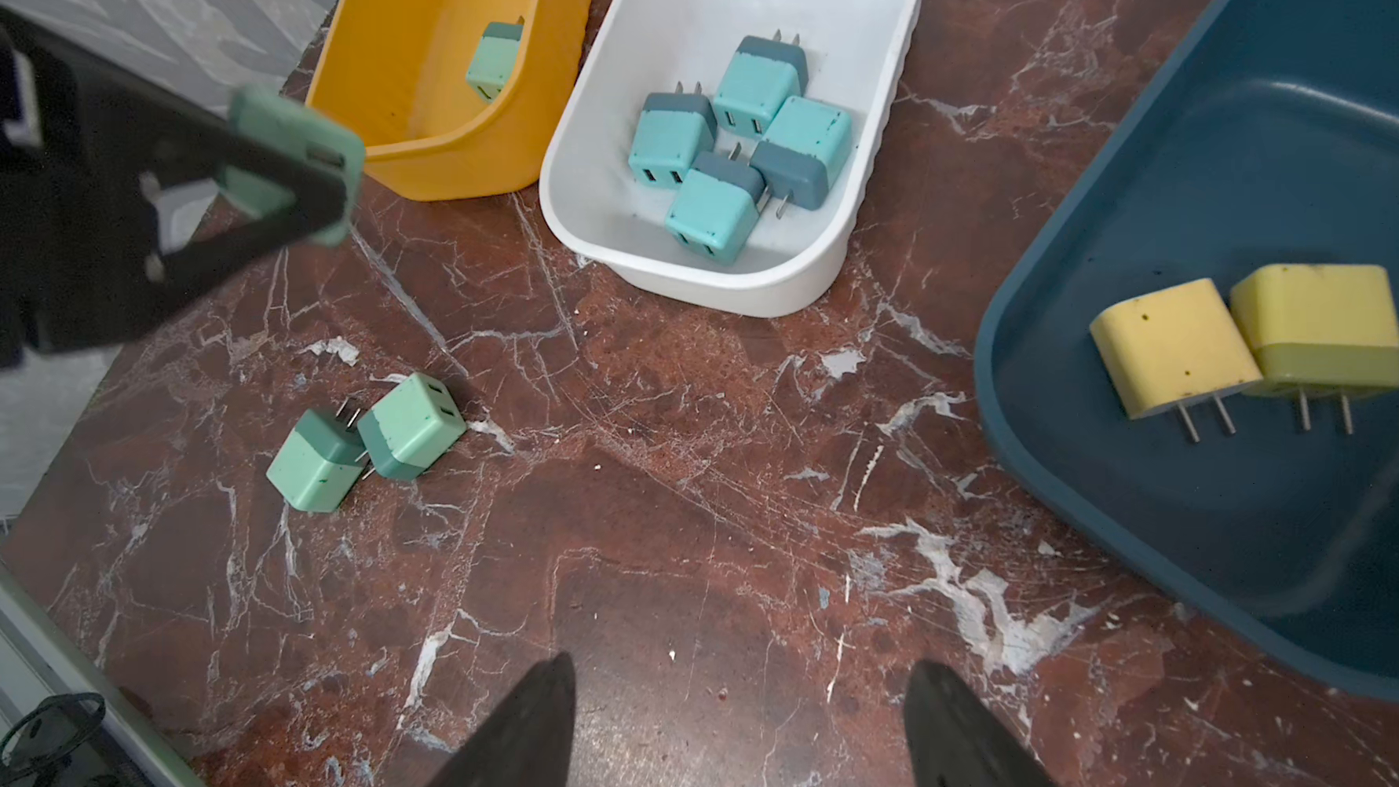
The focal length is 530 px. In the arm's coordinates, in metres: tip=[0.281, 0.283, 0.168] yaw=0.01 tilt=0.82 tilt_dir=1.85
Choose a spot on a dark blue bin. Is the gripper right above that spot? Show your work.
Dark blue bin: at (1052, 480)
Where the gripper would land: (835, 617)
Error right in the image: about 0.080 m
Error up in the image: about 0.045 m
Image right, in the arm's axes = (cos(yaw), sin(yaw)) = (cos(0.01), sin(0.01)) = (1.000, 0.010)
Image up, in the arm's axes = (-sin(yaw), cos(yaw)) = (-0.010, 1.000)
Move = error right * image right + error up * image up = 0.080 * (1.000, 0.010) + 0.045 * (-0.010, 1.000) = (0.080, 0.046) m
Goal = tip + move = (0.281, 0.283) + (0.080, 0.046) = (0.361, 0.329) m
Length of the move = sqrt(0.080^2 + 0.046^2) = 0.092 m
Lined up (within 0.02 m)? 0.092 >= 0.02, so no
